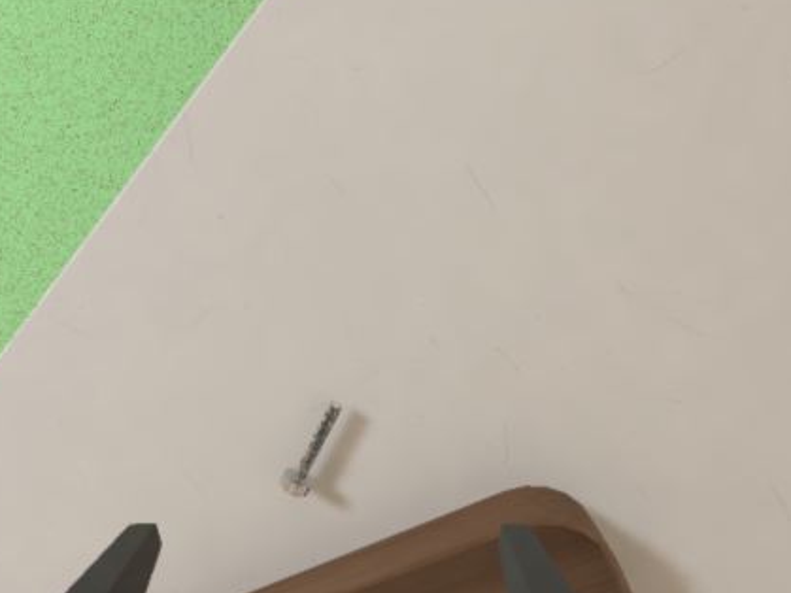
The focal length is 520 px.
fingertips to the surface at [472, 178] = Right 4.8 cm, up 5.3 cm, forward 13.2 cm
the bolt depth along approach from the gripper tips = 9.8 cm
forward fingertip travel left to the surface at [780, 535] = 8.4 cm
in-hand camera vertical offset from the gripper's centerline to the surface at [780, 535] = Down 8.7 cm
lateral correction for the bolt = Left
